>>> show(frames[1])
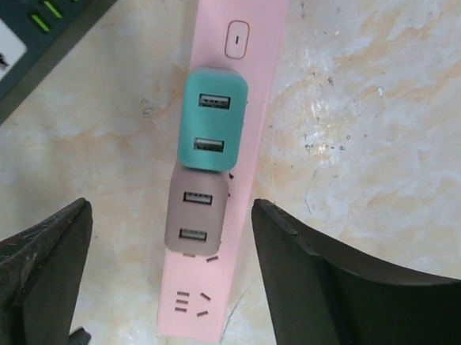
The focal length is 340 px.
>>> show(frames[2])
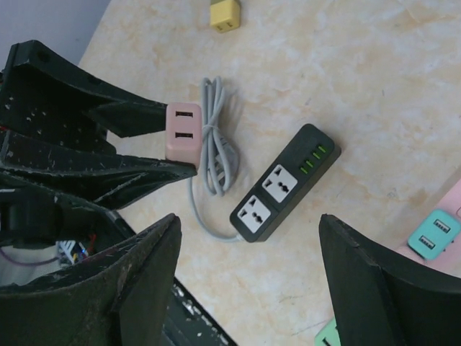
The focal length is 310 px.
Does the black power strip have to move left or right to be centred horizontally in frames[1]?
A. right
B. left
A
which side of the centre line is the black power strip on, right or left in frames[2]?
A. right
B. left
A
